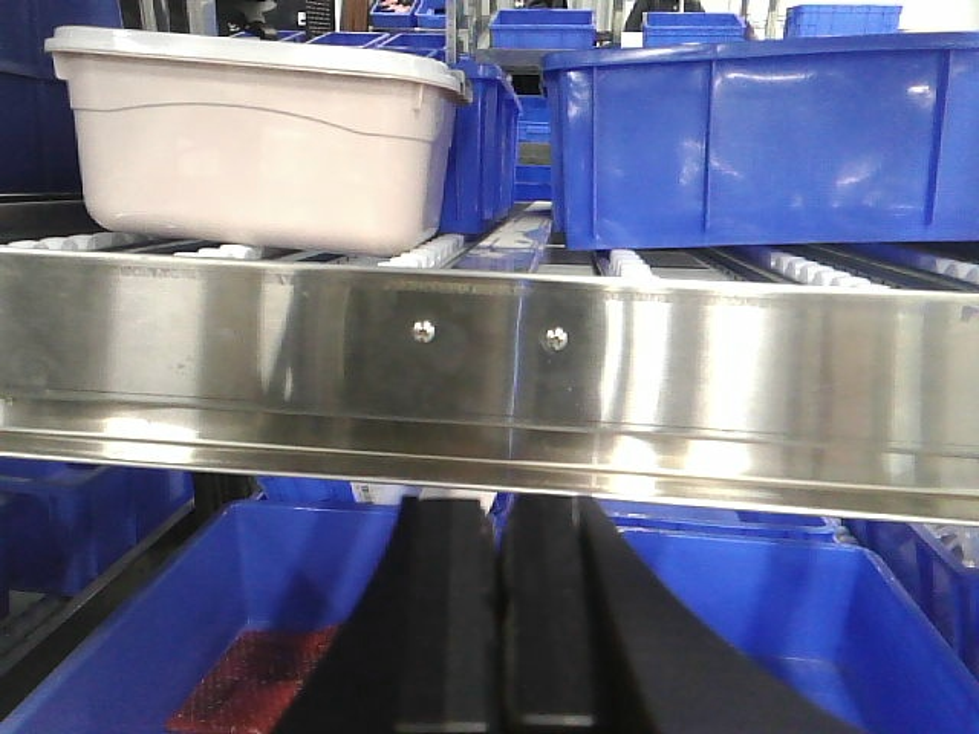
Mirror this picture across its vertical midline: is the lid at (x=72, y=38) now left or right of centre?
right
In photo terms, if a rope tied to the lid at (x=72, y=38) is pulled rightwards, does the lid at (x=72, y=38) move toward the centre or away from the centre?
toward the centre
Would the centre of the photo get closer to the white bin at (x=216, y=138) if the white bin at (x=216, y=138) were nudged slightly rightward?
yes
